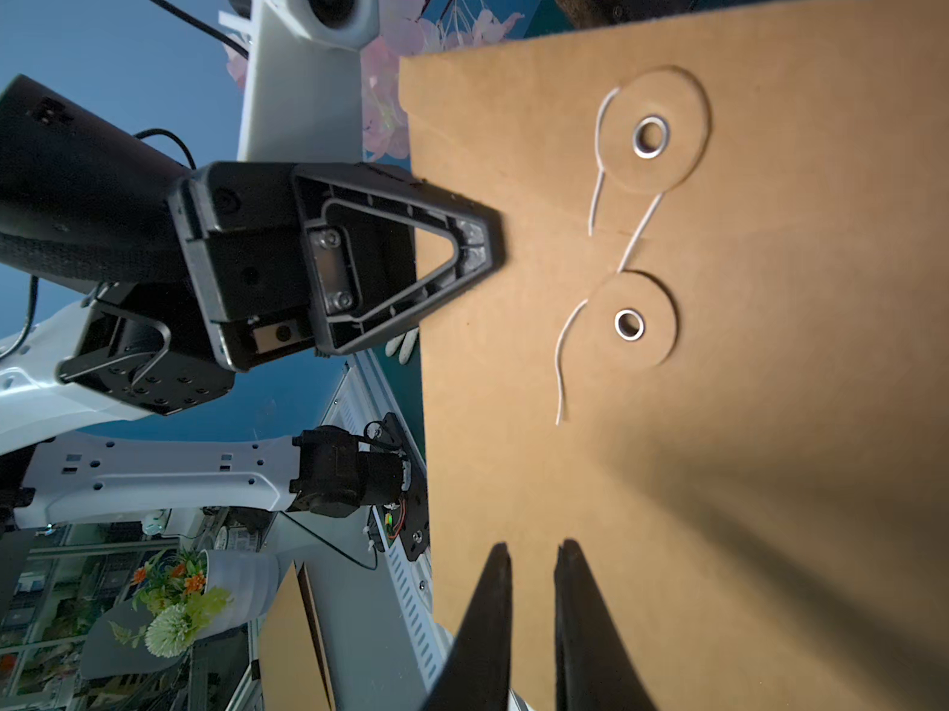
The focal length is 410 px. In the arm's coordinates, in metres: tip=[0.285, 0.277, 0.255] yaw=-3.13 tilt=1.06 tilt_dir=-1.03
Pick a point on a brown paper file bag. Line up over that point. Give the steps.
Brown paper file bag: pixel (825, 491)
Where the gripper would land: (619, 559)
Error right in the image: about 0.057 m
Error up in the image: about 0.016 m
Image right, in the arm's axes = (cos(yaw), sin(yaw)) = (cos(-3.13), sin(-3.13)) = (-1.000, -0.012)
Image up, in the arm's axes = (-sin(yaw), cos(yaw)) = (0.012, -1.000)
Move = error right * image right + error up * image up = 0.057 * (-1.000, -0.012) + 0.016 * (0.012, -1.000) = (-0.057, -0.017) m
Target = tip + move = (0.285, 0.277) + (-0.057, -0.017) = (0.228, 0.260) m
Distance to move = sqrt((-0.057)^2 + (-0.017)^2) = 0.059 m
Already lined up (within 0.02 m)? 0.059 >= 0.02, so no
